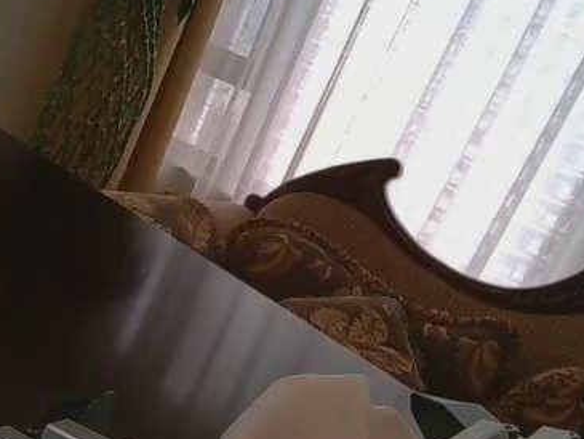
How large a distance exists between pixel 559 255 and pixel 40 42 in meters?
2.169

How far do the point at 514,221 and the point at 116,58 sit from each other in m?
1.410

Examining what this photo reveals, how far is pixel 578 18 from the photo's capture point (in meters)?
2.051

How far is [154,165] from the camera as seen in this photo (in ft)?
8.805

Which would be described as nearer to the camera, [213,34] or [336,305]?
[336,305]

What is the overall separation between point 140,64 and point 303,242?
3.063 feet

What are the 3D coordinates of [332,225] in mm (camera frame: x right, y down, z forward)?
(102, 17, 1674)

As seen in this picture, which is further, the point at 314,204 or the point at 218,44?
the point at 218,44

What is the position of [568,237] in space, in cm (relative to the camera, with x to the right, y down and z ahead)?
(86.2, 6.1, 203.8)

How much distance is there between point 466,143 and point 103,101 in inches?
48.60

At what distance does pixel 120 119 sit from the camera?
2105 millimetres

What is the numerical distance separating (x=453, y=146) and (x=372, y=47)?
1.553 ft

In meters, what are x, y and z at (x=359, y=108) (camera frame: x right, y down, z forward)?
(0.239, -0.402, 2.340)

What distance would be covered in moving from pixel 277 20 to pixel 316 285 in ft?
4.626

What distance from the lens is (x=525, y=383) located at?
4.178 ft

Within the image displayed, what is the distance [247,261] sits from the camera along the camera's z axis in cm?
150.2

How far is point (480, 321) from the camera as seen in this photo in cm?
138.0

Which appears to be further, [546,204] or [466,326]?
[546,204]

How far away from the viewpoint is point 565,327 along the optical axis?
144.6 cm

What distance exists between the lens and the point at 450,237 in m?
2.189

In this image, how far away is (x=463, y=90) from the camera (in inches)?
86.11
